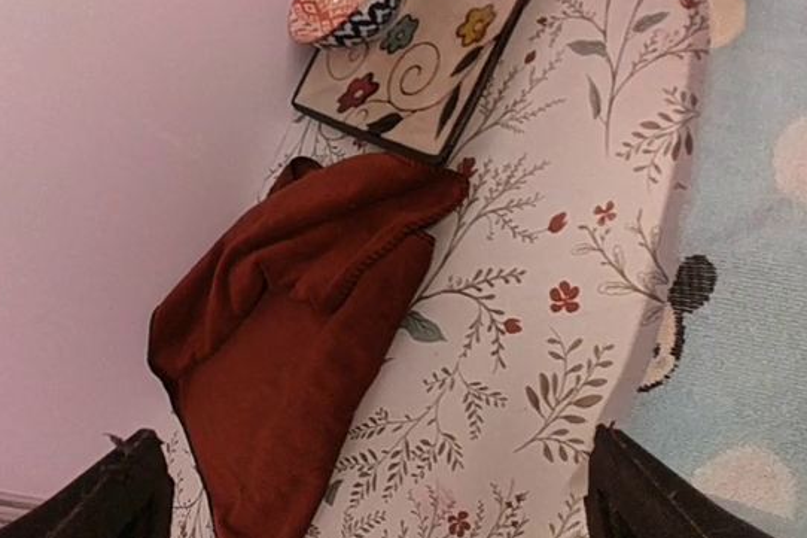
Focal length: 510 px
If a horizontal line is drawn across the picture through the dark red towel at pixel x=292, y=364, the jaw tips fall below it.
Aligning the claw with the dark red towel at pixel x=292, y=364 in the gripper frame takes 60 millimetres to the left and 159 millimetres down.
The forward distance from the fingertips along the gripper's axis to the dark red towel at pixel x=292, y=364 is 199 millimetres.
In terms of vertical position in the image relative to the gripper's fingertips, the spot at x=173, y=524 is further down.
